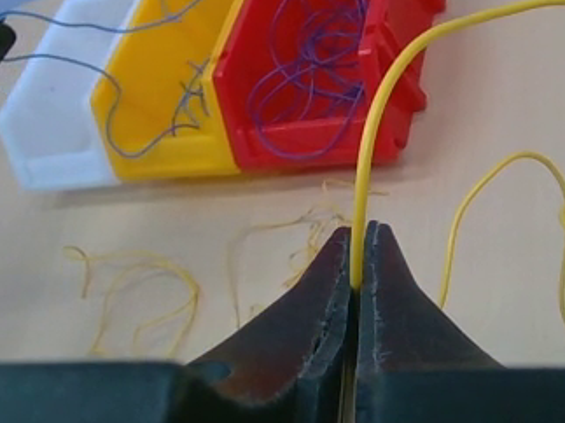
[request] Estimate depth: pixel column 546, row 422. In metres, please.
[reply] about 0.032 meters
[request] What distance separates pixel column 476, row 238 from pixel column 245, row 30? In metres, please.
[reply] about 0.211 meters
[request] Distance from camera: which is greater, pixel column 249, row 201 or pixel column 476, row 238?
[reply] pixel column 249, row 201
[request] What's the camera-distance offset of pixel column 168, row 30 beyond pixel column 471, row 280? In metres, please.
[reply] about 0.211 meters
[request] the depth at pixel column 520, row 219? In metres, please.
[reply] about 0.366 meters
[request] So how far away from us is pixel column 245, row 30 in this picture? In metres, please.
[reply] about 0.467 meters
